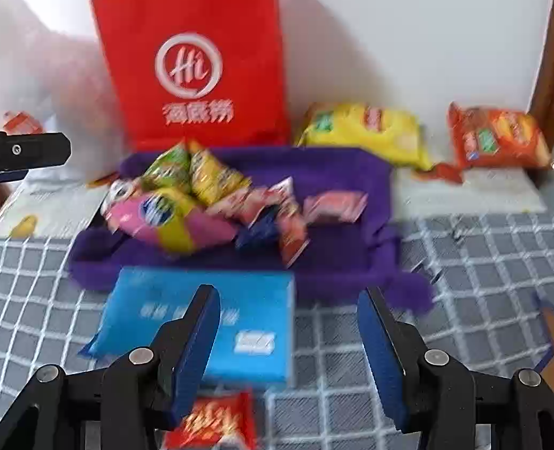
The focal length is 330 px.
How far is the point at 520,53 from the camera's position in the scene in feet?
1.277

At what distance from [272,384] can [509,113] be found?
530 millimetres

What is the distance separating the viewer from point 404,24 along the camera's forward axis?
0.397m

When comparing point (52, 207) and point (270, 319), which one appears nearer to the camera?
point (270, 319)

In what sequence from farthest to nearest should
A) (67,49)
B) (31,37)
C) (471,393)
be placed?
1. (67,49)
2. (31,37)
3. (471,393)

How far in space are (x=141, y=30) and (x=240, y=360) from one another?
361mm

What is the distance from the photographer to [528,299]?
26.8 centimetres

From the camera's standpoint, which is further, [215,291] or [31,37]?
[31,37]

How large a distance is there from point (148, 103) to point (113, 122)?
8.7cm

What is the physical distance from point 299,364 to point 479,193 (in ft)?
1.083

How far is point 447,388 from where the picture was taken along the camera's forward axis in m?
0.064

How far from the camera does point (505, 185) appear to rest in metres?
0.398

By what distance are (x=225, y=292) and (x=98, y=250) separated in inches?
7.33

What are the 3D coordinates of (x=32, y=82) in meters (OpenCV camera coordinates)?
(-0.320, -0.178, 0.310)

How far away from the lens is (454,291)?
0.288 meters

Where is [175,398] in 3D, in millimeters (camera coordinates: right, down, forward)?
(-25, 42, 69)

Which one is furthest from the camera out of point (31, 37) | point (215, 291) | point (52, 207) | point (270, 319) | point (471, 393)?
point (52, 207)

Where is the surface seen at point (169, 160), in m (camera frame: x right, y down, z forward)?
(-0.135, -0.080, 0.391)

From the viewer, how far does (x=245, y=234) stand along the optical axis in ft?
1.101

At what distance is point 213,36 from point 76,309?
336 mm

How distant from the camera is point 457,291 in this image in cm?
28.7

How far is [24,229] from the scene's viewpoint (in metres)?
0.394

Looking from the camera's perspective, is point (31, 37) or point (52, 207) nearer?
point (31, 37)
